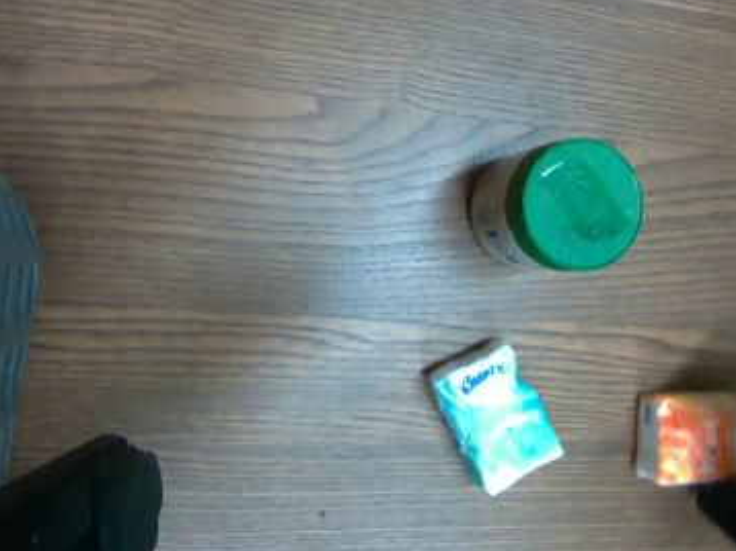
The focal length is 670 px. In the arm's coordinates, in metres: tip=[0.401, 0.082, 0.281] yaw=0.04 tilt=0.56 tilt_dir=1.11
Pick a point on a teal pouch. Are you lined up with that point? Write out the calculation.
Teal pouch: pixel (490, 403)
Where the gripper would land: (307, 312)
Offset right in the picture ≈ 0.097 m
Offset up in the picture ≈ -0.049 m
Picture right, in the arm's axes = (cos(yaw), sin(yaw)) = (cos(0.04), sin(0.04)) = (0.999, 0.040)
Picture up, in the arm's axes = (-sin(yaw), cos(yaw)) = (-0.040, 0.999)
Move = offset right × picture right + offset up × picture up = 0.097 × (0.999, 0.040) + (-0.049) × (-0.040, 0.999) = (0.099, -0.045) m
Target = tip + move = (0.401, 0.082) + (0.099, -0.045) = (0.500, 0.037) m
Distance to move = √(0.099² + (-0.045)²) = 0.109 m
Lined up (within 0.02 m)? 0.109 ≥ 0.02, so no
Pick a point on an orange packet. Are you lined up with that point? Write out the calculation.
Orange packet: pixel (695, 441)
Where the gripper would land: (307, 312)
Offset right in the picture ≈ 0.231 m
Offset up in the picture ≈ -0.079 m
Picture right, in the arm's axes = (cos(yaw), sin(yaw)) = (cos(0.04), sin(0.04)) = (0.999, 0.040)
Picture up, in the arm's axes = (-sin(yaw), cos(yaw)) = (-0.040, 0.999)
Move = offset right × picture right + offset up × picture up = 0.231 × (0.999, 0.040) + (-0.079) × (-0.040, 0.999) = (0.234, -0.070) m
Target = tip + move = (0.401, 0.082) + (0.234, -0.070) = (0.635, 0.012) m
Distance to move = √(0.234² + (-0.070)²) = 0.244 m
Lined up (within 0.02 m)? 0.244 ≥ 0.02, so no
